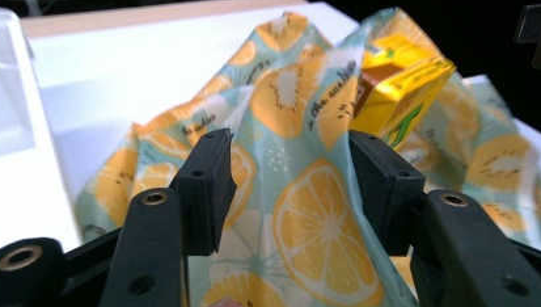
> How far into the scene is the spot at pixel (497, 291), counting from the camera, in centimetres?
about 4.7 centimetres
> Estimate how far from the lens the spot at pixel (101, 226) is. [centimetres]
about 12.6 centimetres
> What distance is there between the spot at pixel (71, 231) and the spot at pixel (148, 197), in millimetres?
about 36 millimetres
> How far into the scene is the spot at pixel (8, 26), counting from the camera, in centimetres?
about 15.8 centimetres
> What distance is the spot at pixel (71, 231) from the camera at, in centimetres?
about 8.8 centimetres
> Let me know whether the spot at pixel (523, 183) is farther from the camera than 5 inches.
yep
